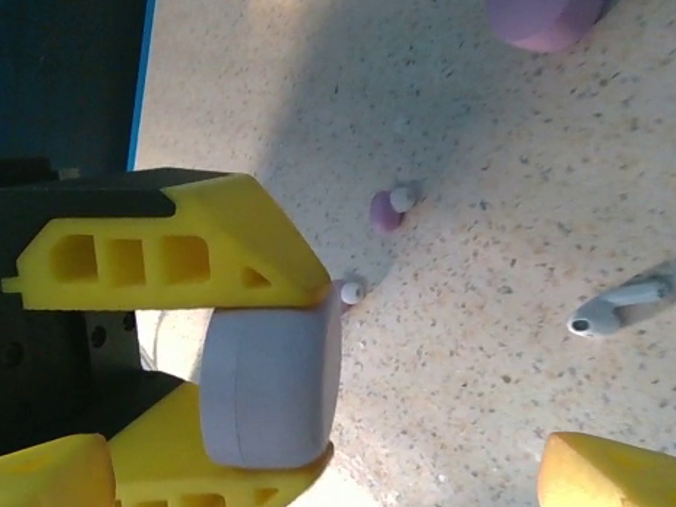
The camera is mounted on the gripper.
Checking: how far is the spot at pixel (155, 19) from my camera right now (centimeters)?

Its depth is about 62.9 centimeters.

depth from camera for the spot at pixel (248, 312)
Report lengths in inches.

Approximately 4.7 inches.

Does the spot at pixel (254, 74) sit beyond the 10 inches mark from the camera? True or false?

true

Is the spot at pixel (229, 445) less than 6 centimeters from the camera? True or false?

false

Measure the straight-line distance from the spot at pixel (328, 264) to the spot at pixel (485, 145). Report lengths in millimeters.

~128 millimeters

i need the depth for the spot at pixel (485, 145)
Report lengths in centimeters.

The camera is 25.1 centimeters from the spot at pixel (485, 145).

